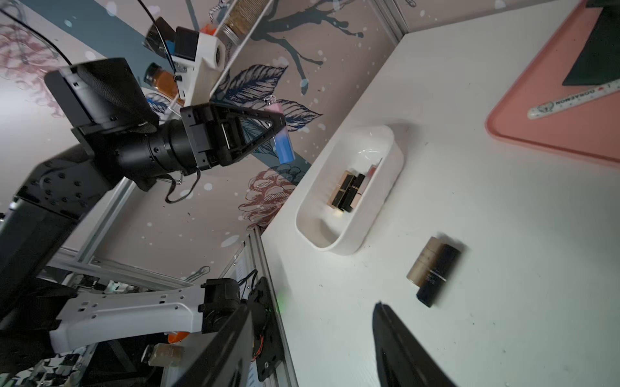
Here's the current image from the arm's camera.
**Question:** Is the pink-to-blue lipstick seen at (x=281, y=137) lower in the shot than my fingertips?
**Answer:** No.

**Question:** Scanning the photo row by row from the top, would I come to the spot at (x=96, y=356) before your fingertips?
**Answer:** No.

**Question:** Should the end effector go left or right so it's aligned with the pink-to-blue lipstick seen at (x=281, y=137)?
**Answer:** My answer: left.

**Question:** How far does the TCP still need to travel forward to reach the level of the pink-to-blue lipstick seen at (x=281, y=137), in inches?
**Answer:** 8.5 inches forward.

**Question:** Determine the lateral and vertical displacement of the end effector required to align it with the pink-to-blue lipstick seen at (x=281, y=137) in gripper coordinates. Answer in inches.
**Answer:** You'd move 1.6 inches left and 0.8 inches up.

